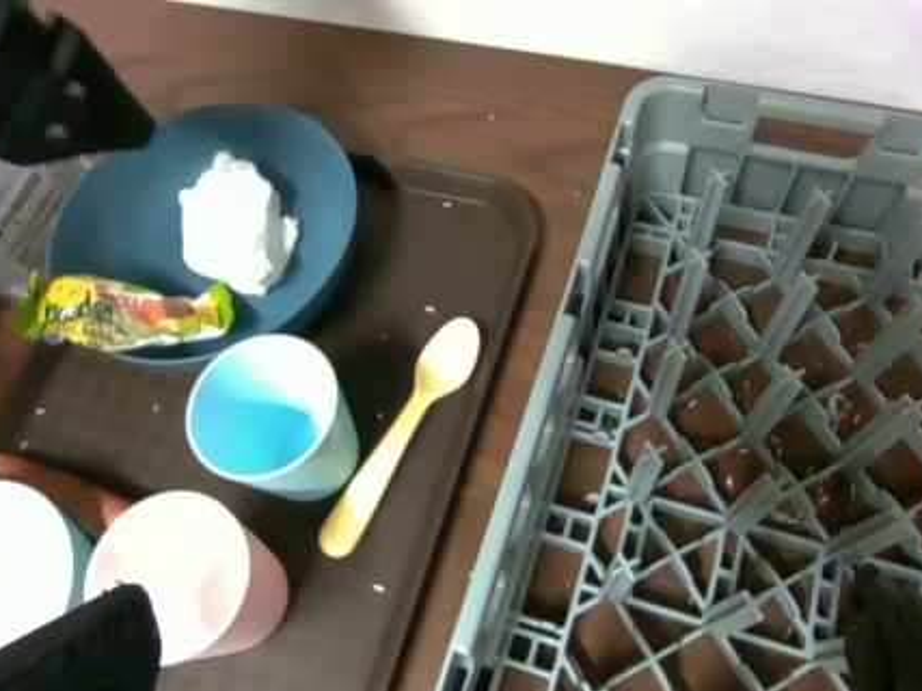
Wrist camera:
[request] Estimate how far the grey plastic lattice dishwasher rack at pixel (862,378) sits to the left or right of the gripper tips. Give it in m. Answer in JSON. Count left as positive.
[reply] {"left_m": -0.210}
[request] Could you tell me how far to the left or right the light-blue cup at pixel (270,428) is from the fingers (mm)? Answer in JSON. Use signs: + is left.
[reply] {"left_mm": 122}
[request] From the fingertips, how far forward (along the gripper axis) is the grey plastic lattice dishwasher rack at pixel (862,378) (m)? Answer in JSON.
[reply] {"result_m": 0.291}
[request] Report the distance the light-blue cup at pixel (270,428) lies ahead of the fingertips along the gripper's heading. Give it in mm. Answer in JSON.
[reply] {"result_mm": 271}
